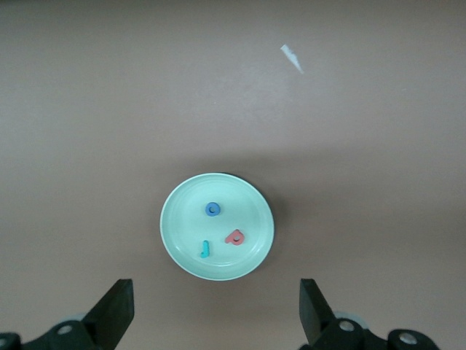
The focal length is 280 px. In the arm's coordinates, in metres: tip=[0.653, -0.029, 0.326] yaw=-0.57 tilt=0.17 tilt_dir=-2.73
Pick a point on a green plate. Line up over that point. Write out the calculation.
Green plate: pixel (186, 226)
Where the gripper would land: (247, 170)
Error right in the image ≈ -0.109 m
Error up in the image ≈ -0.099 m
Image right, in the arm's axes = (cos(yaw), sin(yaw)) = (cos(-0.57), sin(-0.57)) = (0.842, -0.540)
Image up, in the arm's axes = (-sin(yaw), cos(yaw)) = (0.540, 0.842)
Move = error right × image right + error up × image up = -0.109 × (0.842, -0.540) + (-0.099) × (0.540, 0.842) = (-0.145, -0.024) m
New position = tip + move = (0.653, -0.029) + (-0.145, -0.024) = (0.508, -0.053) m
Distance to move = √((-0.145)² + (-0.024)²) = 0.147 m
Lined up to begin with (within 0.02 m)? 0.147 ≥ 0.02, so no
